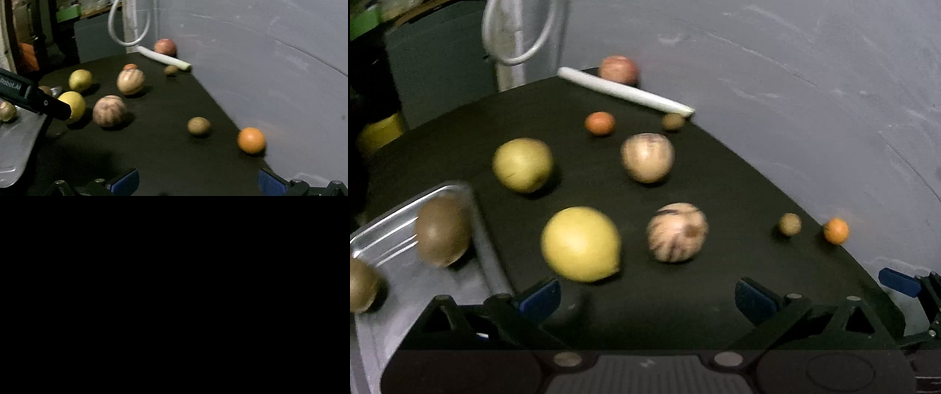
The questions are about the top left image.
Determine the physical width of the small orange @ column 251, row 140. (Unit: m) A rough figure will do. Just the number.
0.04
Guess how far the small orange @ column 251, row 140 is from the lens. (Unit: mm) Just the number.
212
